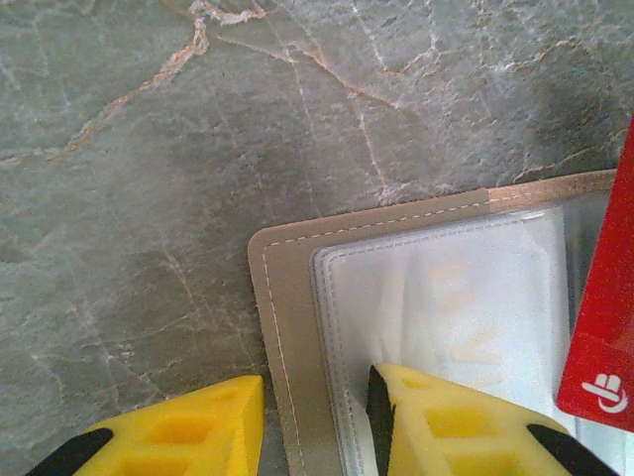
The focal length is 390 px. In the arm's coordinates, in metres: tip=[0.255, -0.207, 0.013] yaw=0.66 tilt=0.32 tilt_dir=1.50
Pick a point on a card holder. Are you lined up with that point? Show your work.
Card holder: pixel (459, 288)
Spot straight below the gripper: (313, 373)
Gap right in the image ≈ 0.038 m
Gap up in the image ≈ 0.019 m
Image right, in the arm's axes = (cos(yaw), sin(yaw)) = (cos(0.66), sin(0.66)) = (0.790, 0.613)
Image up, in the arm's axes = (-sin(yaw), cos(yaw)) = (-0.613, 0.790)
Move = gap right × image right + gap up × image up = 0.038 × (0.790, 0.613) + 0.019 × (-0.613, 0.790) = (0.018, 0.038) m
New position = tip + move = (0.255, -0.207) + (0.018, 0.038) = (0.273, -0.169) m
Length of the move = √(0.018² + 0.038²) = 0.042 m
Lined up (within 0.02 m)? 0.042 ≥ 0.02, so no
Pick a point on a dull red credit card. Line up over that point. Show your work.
Dull red credit card: pixel (597, 382)
Spot straight below the gripper: (313, 373)
Gap right in the image ≈ 0.064 m
Gap up in the image ≈ 0.000 m
Image right, in the arm's axes = (cos(yaw), sin(yaw)) = (cos(0.66), sin(0.66)) = (0.790, 0.613)
Image up, in the arm's axes = (-sin(yaw), cos(yaw)) = (-0.613, 0.790)
Move = gap right × image right + gap up × image up = 0.064 × (0.790, 0.613) + 0.000 × (-0.613, 0.790) = (0.051, 0.039) m
New position = tip + move = (0.255, -0.207) + (0.051, 0.039) = (0.306, -0.168) m
Length of the move = √(0.051² + 0.039²) = 0.064 m
Lined up to begin with (within 0.02 m)? 0.064 ≥ 0.02, so no
